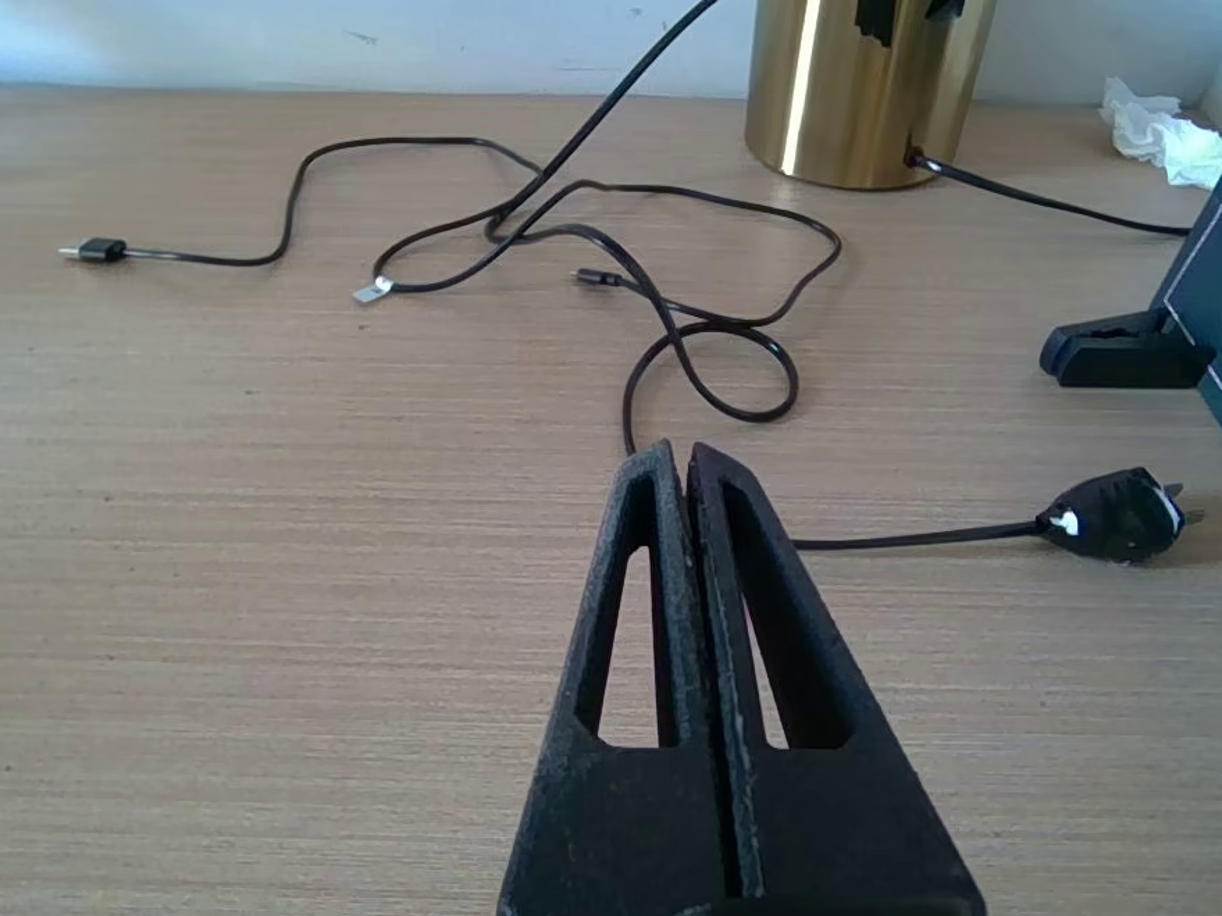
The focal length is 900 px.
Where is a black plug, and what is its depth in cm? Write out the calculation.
Position in the image: (1112, 519)
Edges: (1058, 545), (1178, 493)
Apparent size = sqrt((1178 - 1058)**2 + (545 - 493)**2) = 131 px
Real size ~ 4.7 cm
Depth = focal length * real size / apparent size = 900 * 4.7 / 131 = 32.3 cm
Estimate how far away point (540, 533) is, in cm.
32.4
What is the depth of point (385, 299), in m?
0.422
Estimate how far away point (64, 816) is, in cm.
25.1
